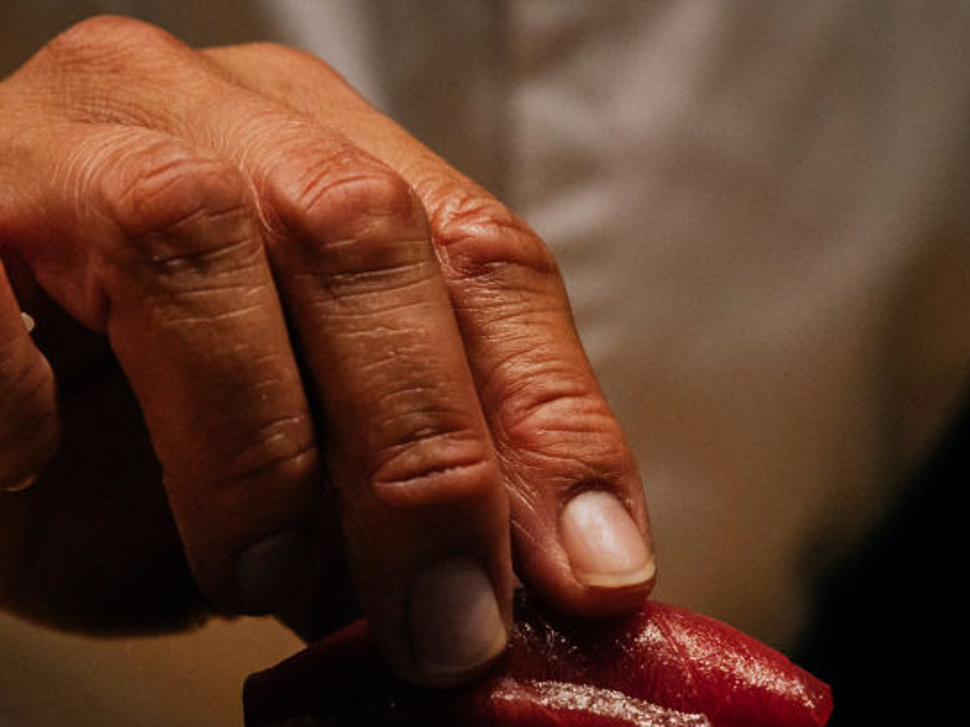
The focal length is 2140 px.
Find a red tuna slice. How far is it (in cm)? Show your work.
Location: (552, 710)
Edges: (245, 715), (829, 704)
Size in the image = sqrt((829 - 245)^2 + (715 - 704)^2) = 584 px
Actual size: about 7.0 cm
Depth = focal length * actual size / size in the image = 2140 * 7.0 / 584 = 25.7 cm
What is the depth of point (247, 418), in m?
0.256
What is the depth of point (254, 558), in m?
0.269
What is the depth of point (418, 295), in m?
0.255
